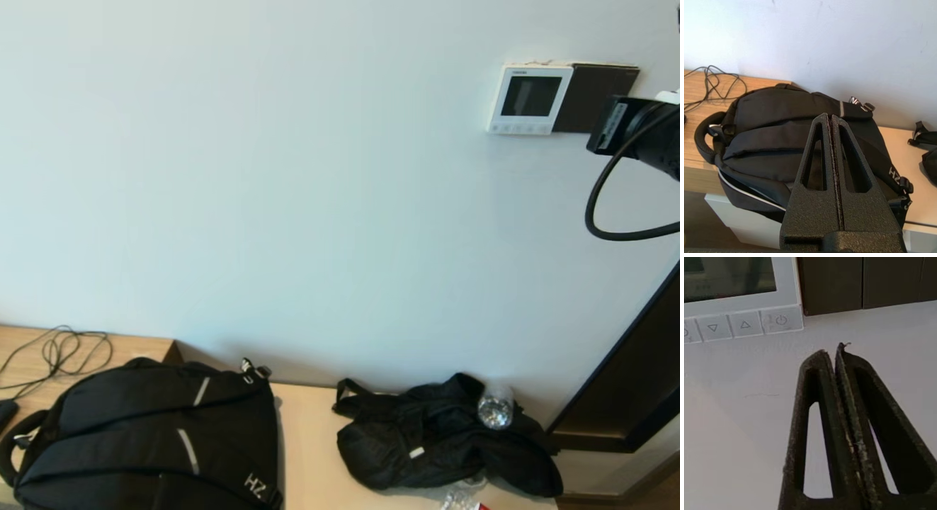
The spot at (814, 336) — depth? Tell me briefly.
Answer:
It's 24.4 centimeters away.
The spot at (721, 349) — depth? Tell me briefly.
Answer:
It's 24.4 centimeters away.
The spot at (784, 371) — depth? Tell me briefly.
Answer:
It's 25.9 centimeters away.
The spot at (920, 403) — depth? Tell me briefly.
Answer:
It's 28.7 centimeters away.
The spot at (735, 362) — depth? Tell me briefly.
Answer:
It's 25.2 centimeters away.
